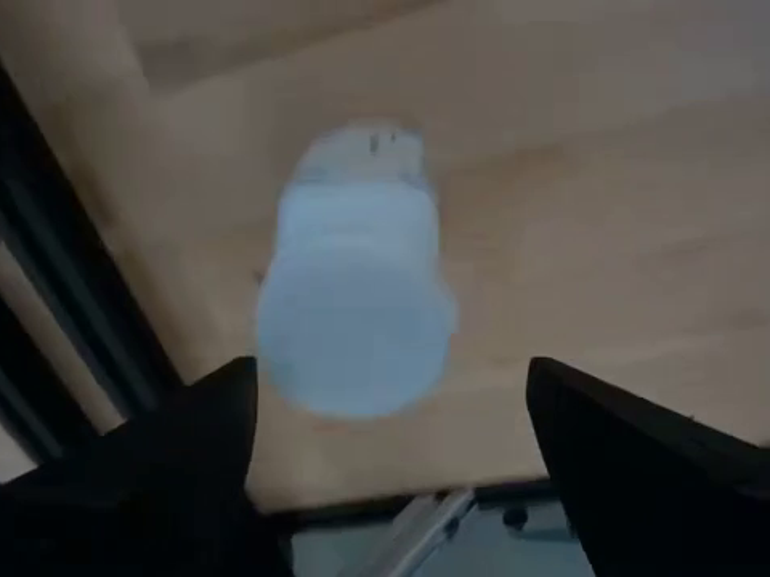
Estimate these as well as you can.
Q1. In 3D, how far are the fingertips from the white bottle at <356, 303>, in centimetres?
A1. ~2.1 centimetres

